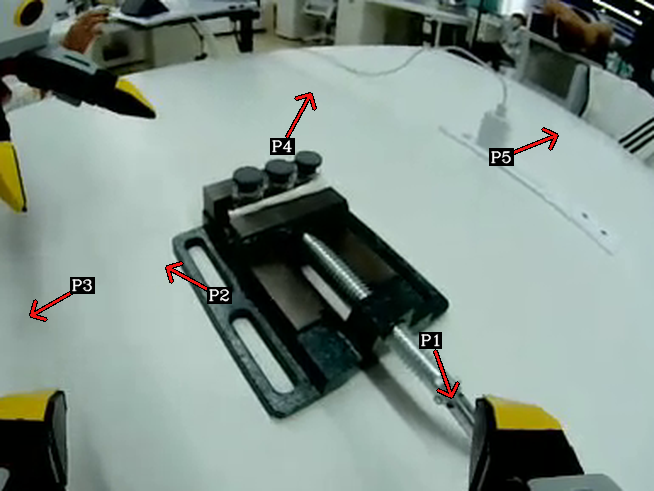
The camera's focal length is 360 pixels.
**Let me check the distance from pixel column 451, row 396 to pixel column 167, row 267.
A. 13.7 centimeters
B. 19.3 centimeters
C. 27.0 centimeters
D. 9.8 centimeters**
B

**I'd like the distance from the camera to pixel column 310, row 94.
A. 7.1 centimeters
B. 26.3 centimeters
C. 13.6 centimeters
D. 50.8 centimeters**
D

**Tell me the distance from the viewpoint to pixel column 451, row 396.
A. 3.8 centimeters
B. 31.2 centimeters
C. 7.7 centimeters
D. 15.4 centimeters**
D

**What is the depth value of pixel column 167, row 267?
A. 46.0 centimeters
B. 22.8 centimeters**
B

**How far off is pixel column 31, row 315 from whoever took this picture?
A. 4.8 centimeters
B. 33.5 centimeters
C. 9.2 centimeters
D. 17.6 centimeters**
D

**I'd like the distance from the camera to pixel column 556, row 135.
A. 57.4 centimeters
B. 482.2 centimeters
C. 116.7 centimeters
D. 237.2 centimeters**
A

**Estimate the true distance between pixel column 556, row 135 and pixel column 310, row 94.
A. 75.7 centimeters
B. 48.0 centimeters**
B

